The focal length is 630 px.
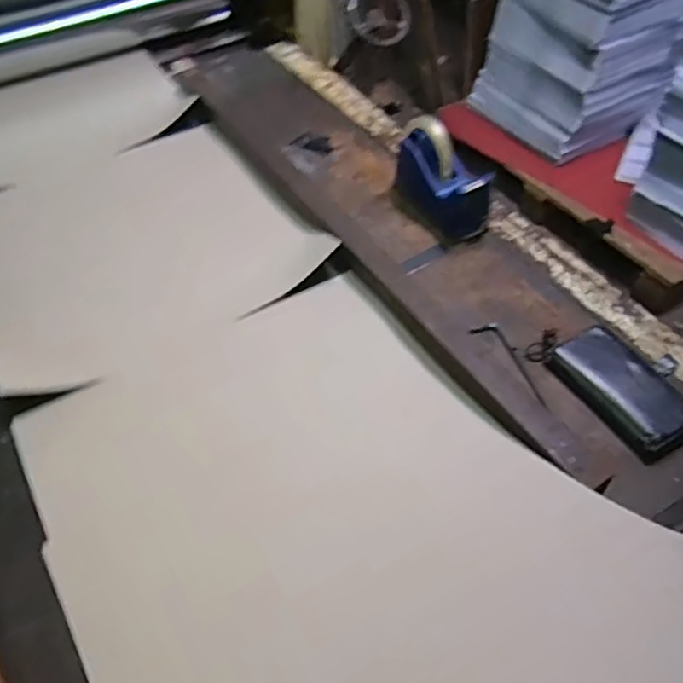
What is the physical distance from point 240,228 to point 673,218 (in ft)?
4.83

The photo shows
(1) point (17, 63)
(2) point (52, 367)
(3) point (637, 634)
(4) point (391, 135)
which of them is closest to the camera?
(3) point (637, 634)

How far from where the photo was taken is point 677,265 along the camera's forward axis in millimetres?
1914

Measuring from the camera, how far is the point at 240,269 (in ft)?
2.72

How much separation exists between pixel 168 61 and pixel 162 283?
669 mm

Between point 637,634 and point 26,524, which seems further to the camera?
point 26,524

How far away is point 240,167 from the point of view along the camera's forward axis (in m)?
1.00

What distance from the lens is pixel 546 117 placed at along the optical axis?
2195 mm

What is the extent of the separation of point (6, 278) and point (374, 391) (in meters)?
0.53

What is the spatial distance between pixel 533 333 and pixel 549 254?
0.538 feet

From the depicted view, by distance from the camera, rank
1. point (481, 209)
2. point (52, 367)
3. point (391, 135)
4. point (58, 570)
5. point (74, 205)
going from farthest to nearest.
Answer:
point (391, 135) > point (74, 205) > point (481, 209) > point (52, 367) > point (58, 570)

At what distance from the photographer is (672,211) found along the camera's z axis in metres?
1.85

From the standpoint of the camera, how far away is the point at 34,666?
524mm

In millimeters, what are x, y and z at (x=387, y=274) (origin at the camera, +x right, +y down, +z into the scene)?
(54, -80, 762)

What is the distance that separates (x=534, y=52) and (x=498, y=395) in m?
1.85

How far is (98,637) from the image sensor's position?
1.802 feet

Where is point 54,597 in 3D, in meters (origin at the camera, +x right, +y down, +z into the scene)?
(-0.262, 0.233, 0.564)

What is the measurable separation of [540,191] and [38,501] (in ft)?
6.46

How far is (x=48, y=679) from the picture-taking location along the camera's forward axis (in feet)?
1.70

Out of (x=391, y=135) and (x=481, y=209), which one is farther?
(x=391, y=135)

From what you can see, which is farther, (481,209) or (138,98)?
(138,98)

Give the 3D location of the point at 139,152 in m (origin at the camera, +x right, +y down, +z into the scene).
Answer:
(-0.341, -0.319, 1.059)

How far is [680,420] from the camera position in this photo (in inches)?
25.94
